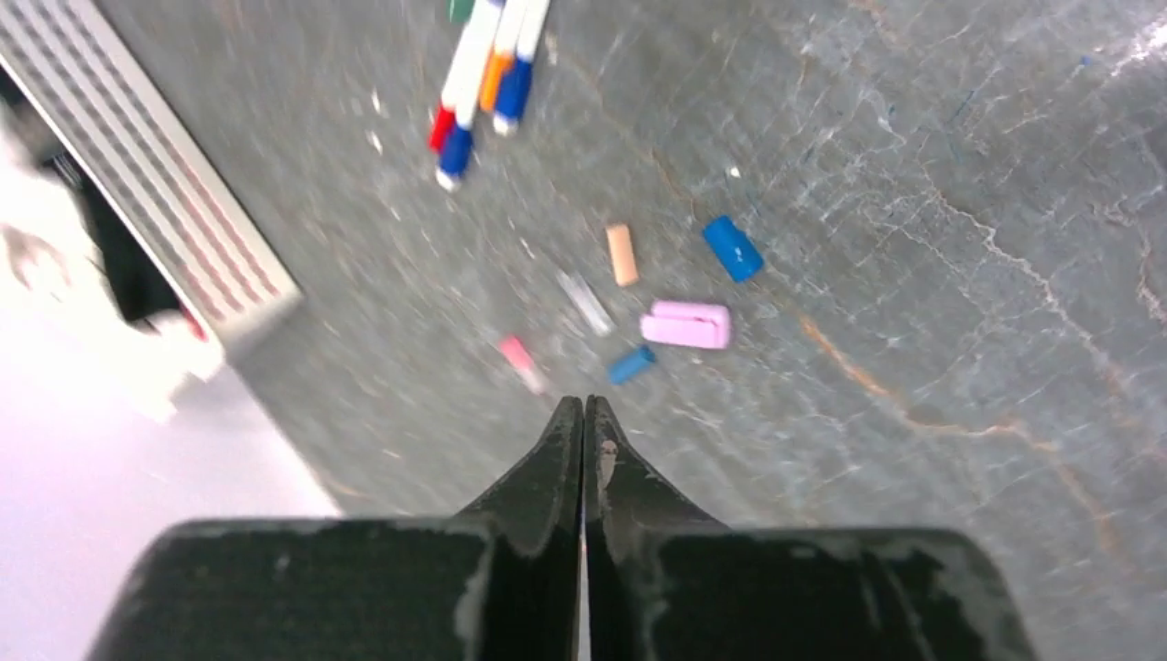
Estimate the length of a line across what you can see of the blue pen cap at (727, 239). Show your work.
Physical size ≈ 3.1 cm
Edge pixels: (713, 220), (752, 274)
Size in the image = √((752 - 713)² + (274 - 220)²) = 67 px
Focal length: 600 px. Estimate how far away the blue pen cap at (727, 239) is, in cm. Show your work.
Depth = focal length × physical size / size in the image = 600 × 3.1 / 67 = 27.8 cm
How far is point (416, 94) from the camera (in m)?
0.341
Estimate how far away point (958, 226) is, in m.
0.243
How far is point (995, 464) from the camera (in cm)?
28.0
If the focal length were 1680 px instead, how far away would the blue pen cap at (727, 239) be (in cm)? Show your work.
Depth = focal length × physical size / size in the image = 1680 × 3.1 / 67 = 77.7 cm
